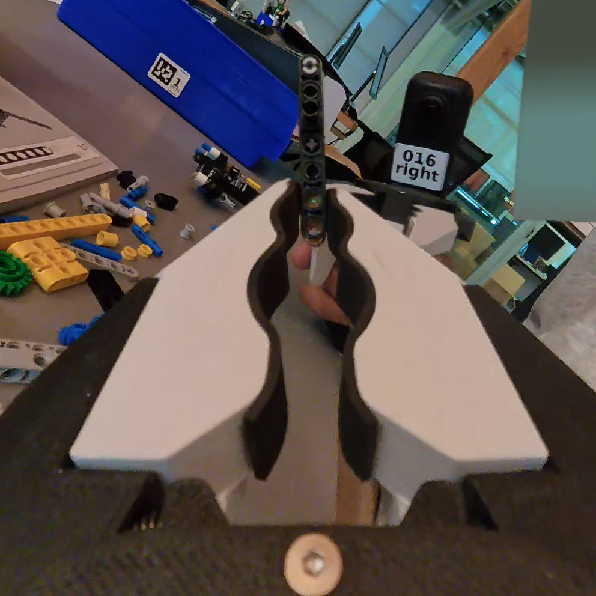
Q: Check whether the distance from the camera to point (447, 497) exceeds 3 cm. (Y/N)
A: Y.
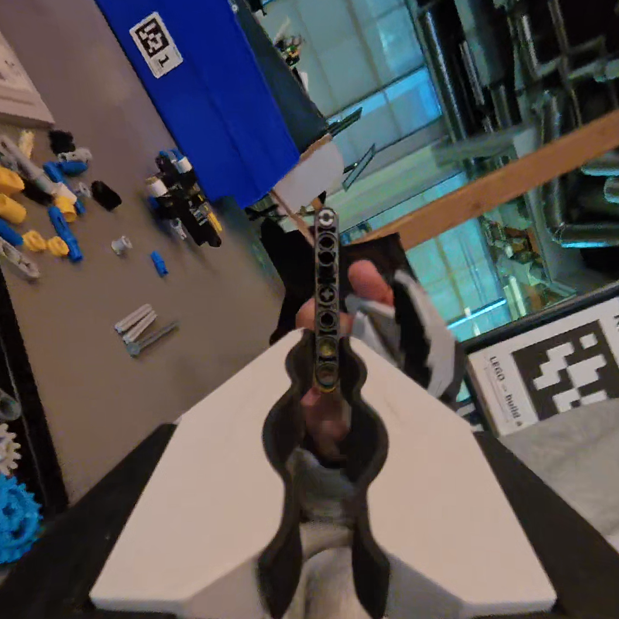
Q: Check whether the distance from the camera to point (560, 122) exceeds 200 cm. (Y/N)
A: Y.
